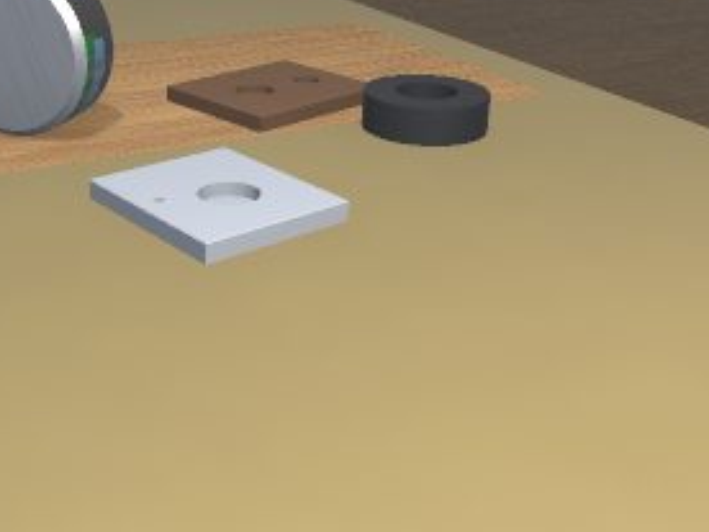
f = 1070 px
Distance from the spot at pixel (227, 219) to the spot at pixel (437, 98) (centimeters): 19.2cm
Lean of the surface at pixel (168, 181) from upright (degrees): 90°
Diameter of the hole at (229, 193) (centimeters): 2.6cm
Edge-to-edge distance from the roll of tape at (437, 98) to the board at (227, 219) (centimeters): 8.5cm
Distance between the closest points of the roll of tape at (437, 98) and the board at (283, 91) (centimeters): 1.5cm
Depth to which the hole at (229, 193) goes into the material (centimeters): 0.6cm
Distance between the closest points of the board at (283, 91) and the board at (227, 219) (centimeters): 5.0cm
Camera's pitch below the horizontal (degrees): 25°
